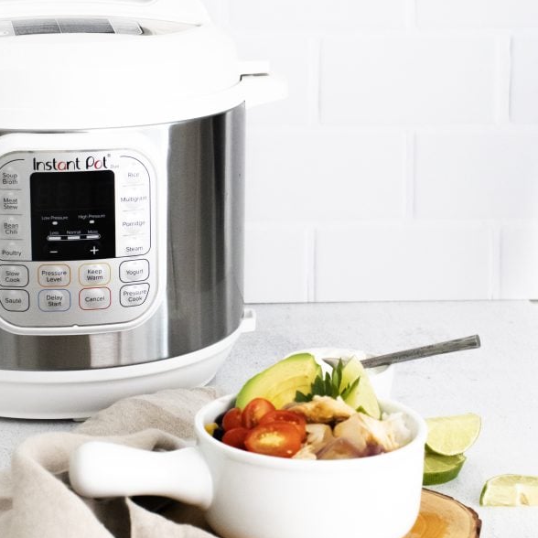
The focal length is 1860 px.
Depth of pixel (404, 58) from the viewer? 1.64 m
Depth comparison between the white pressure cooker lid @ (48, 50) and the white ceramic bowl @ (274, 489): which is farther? the white pressure cooker lid
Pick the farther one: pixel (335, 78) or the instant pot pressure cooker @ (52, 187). pixel (335, 78)
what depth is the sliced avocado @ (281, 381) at 1.15 m
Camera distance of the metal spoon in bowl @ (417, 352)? 1.25 m
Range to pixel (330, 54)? 1.64 m
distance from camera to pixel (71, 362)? 1.32 m
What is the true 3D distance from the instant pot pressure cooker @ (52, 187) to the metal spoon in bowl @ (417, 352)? 0.27 m
